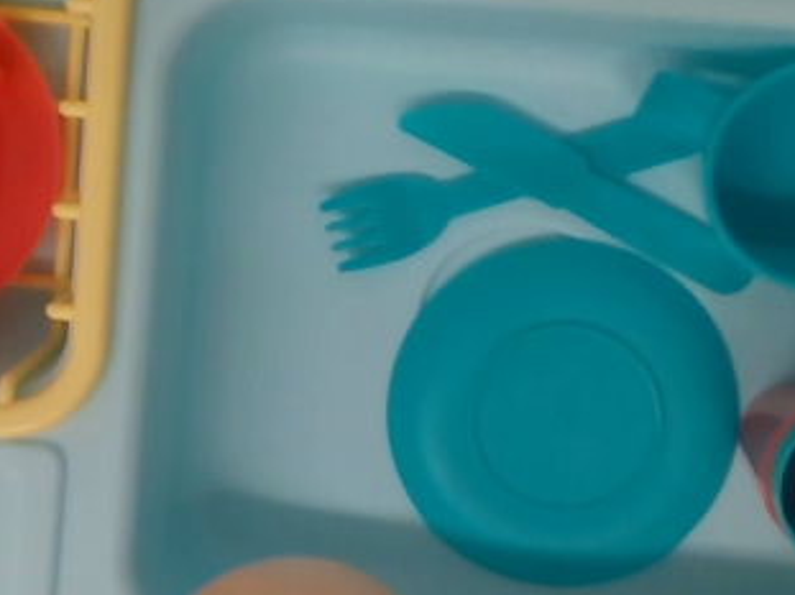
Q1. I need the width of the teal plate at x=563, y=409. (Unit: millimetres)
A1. Measured across, the teal plate at x=563, y=409 comes to 97 millimeters.

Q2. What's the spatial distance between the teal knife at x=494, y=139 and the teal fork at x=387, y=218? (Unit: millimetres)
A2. A straight line from the teal knife at x=494, y=139 to the teal fork at x=387, y=218 would be 37 millimeters long.

